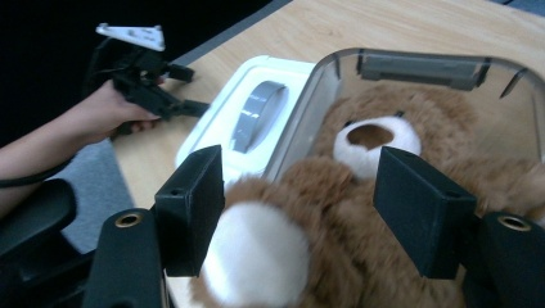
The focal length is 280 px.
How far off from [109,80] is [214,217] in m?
0.387

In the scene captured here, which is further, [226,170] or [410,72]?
[226,170]

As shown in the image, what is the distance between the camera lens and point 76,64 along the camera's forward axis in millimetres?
1163

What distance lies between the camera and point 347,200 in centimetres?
18.7

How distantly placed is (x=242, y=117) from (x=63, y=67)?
1.164 metres

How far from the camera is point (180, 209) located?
7.0 cm

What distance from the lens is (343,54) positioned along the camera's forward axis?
0.251 m

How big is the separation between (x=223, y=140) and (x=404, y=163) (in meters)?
0.325

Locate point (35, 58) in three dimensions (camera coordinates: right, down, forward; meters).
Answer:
(-0.896, -0.361, 1.050)

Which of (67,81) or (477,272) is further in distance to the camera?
(67,81)

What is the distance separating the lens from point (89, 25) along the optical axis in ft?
3.658

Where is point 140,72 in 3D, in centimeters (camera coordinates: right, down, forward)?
(-18.0, -11.1, 38.1)

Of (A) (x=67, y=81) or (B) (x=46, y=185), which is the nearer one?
(B) (x=46, y=185)

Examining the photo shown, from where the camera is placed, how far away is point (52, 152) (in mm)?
379

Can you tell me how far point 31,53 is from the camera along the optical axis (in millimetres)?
1033

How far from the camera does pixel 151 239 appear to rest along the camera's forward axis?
6.2 centimetres

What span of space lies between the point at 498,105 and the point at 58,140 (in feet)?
1.625

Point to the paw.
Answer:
[298, 213]

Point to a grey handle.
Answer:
(257, 116)
